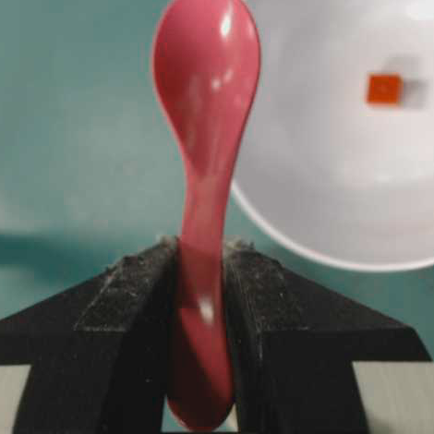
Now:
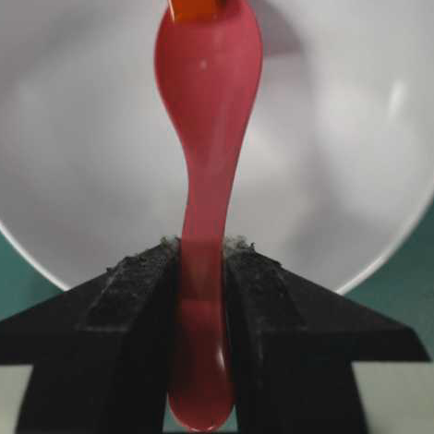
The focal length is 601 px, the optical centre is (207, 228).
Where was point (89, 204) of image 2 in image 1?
[286, 182]
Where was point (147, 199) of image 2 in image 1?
[331, 188]
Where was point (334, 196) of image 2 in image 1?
out of view
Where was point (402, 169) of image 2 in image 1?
out of view
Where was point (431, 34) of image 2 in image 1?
out of view
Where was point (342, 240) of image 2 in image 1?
out of view
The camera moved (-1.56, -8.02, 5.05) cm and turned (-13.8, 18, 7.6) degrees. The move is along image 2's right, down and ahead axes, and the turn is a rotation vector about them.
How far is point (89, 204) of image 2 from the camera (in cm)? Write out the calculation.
In image 1: (286, 182)
Lens distortion: small
Corrected for the turn = (286, 182) rotated by (13.8, -18, -7.6) degrees = (77, 31)
Parallax in y = 31 − 204 = -173 px
Pixels from centre = 31 − 228 = -197 px
Depth = (focal length × move down − pixels from centre × move ahead) / parallax = (601 × (-8.02) − (-197) × 5.05) / (-173) = (-4820.02 − (-994.85)) / (-173) = -3825.17 / (-173) = 22.1 cm
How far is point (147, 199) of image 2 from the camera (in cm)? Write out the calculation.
In image 1: (331, 188)
Lens distortion: small
Corrected for the turn = (331, 188) rotated by (13.8, -18, -7.6) degrees = (125, 34)
Parallax in y = 34 − 199 = -165 px
Pixels from centre = 34 − 228 = -194 px
Depth = (focal length × move down − pixels from centre × move ahead) / parallax = (601 × (-8.02) − (-194) × 5.05) / (-165) = (-4820.02 − (-979.7)) / (-165) = -3840.32 / (-165) = 23.3 cm
